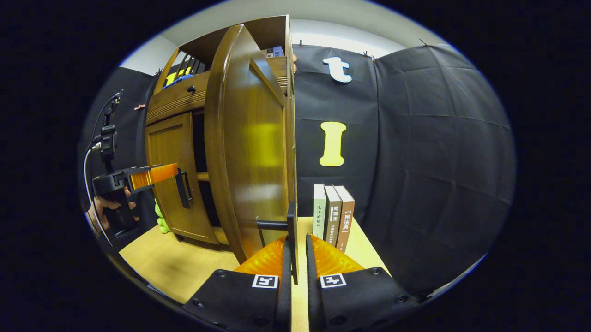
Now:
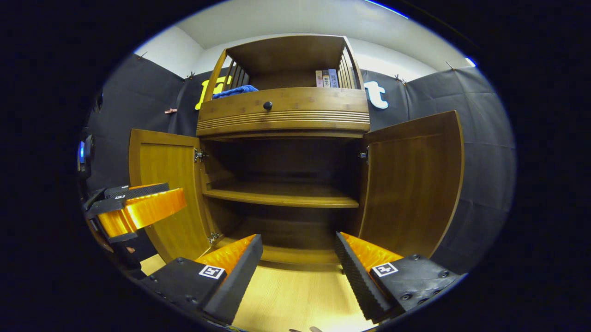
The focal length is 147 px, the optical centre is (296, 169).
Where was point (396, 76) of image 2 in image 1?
[364, 53]
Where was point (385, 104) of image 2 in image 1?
[348, 78]
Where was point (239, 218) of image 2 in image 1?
hidden
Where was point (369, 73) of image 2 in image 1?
[333, 50]
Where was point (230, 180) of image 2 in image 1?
hidden
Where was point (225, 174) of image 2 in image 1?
hidden
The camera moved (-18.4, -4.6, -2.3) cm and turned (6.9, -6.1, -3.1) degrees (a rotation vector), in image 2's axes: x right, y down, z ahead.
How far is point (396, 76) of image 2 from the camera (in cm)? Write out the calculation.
Same point in image 1: (364, 53)
Lens distortion: too large to triangulate
Depth ~ 86.2 cm
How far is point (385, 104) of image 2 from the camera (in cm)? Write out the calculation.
Same point in image 1: (348, 78)
Lens distortion: too large to triangulate
Depth ~ 86.8 cm
